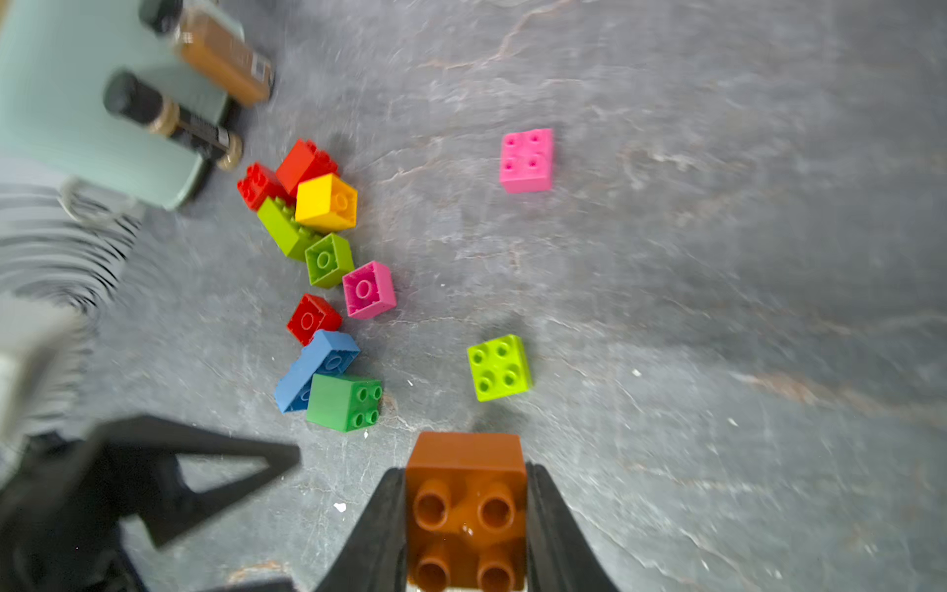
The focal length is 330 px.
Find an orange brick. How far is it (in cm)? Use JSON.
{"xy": [465, 473], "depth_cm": 8.5}
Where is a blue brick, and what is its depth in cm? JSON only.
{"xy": [330, 352], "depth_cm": 25.4}
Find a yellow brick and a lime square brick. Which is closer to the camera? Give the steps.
Yellow brick: at (327, 200), depth ≈ 27.0 cm
Lime square brick: at (497, 358), depth ≈ 20.1 cm
Comparison: 20.1 < 27.0
Closer to the camera: lime square brick
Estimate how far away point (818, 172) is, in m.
0.170
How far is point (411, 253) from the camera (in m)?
0.266
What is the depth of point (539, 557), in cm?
6.5
